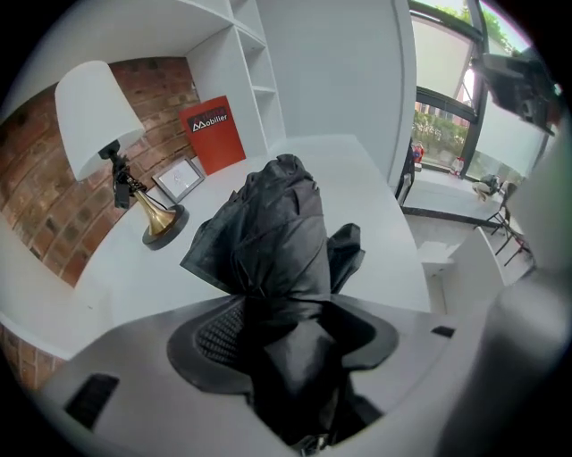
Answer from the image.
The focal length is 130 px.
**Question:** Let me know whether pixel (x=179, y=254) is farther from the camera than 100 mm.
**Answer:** yes

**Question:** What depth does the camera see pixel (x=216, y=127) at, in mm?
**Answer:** 381 mm

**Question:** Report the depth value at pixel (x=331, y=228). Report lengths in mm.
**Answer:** 192 mm

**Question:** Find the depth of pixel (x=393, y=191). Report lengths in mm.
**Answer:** 971 mm

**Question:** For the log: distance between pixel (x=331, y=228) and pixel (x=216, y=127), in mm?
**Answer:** 512 mm

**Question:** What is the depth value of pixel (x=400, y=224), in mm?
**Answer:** 174 mm

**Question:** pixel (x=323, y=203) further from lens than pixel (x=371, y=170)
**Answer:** no

